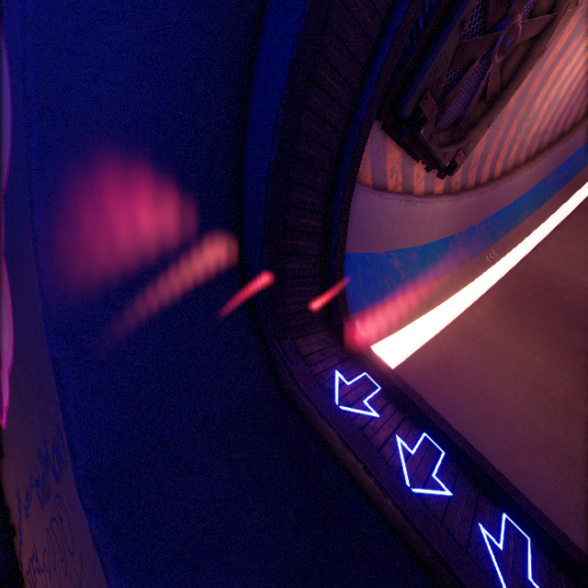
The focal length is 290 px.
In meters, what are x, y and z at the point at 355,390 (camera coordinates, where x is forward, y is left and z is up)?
(5.17, -1.07, -1.69)

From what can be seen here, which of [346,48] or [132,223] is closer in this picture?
[132,223]

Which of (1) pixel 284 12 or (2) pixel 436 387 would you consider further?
(2) pixel 436 387

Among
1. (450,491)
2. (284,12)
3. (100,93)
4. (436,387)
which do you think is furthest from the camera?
(436,387)

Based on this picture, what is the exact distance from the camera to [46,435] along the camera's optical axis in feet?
9.71

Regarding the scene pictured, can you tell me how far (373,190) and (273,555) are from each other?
25.3 feet

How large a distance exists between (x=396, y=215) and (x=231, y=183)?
617 cm

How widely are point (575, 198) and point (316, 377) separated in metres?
27.9

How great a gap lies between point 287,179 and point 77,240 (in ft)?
9.48

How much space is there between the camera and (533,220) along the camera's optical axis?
19.1m

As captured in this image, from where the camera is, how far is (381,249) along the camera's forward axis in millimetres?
8977

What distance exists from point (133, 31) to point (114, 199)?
1.79 metres

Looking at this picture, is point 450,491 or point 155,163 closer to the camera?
point 155,163

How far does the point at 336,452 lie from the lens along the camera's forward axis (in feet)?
12.7

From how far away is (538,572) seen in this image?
390 centimetres

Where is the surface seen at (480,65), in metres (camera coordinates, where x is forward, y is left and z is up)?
(7.84, -4.98, 6.09)

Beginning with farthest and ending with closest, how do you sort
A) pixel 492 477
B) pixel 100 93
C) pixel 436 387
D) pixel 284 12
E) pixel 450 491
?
pixel 436 387 → pixel 492 477 → pixel 450 491 → pixel 284 12 → pixel 100 93

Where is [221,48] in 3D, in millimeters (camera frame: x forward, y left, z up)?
(3916, 961, 3274)

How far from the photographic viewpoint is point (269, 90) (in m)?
4.16

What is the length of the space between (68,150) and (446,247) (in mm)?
13641

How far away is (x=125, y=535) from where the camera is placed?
232 cm

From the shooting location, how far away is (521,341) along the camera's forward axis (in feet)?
38.3

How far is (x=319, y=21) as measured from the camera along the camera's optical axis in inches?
155
